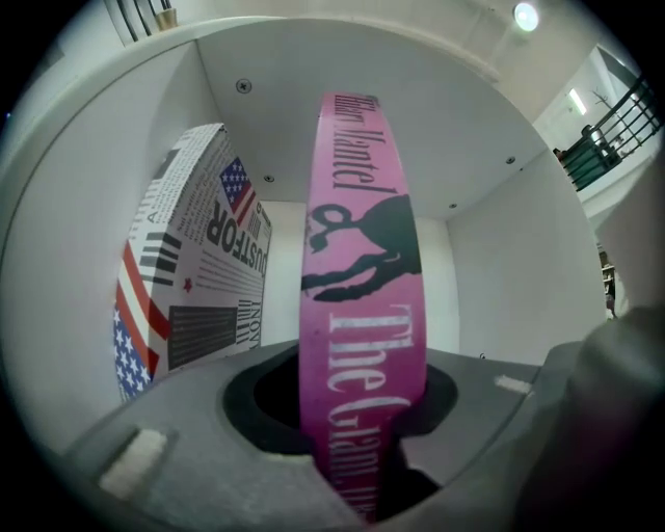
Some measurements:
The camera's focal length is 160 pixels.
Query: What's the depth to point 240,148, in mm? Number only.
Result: 144
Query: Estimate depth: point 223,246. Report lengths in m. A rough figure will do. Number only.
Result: 0.11
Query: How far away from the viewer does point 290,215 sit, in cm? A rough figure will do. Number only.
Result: 25
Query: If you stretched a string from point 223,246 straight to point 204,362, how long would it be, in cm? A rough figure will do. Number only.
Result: 9
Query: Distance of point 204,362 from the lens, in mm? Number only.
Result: 79
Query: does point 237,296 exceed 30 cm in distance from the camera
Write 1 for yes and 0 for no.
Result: 0
